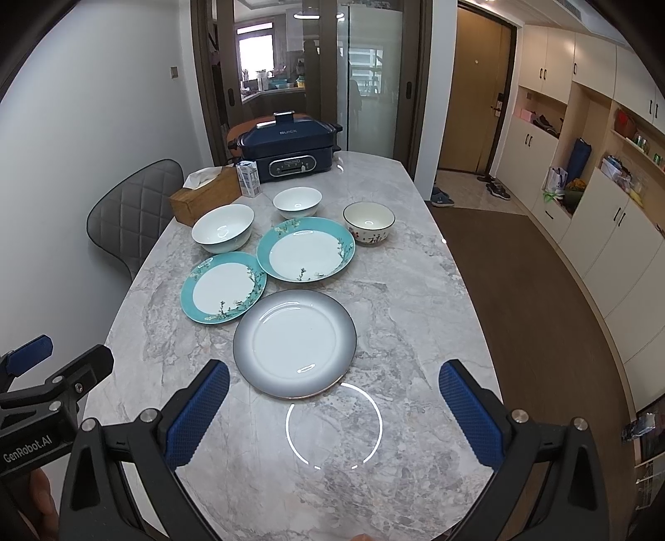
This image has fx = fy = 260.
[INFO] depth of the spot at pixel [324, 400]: 35.1 centimeters
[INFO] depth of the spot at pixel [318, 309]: 44.9 centimeters
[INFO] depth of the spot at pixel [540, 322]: 127.9 centimeters
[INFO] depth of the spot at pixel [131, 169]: 85.0 centimeters
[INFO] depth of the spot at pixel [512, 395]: 100.8 centimeters
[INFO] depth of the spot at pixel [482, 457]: 6.5 centimeters
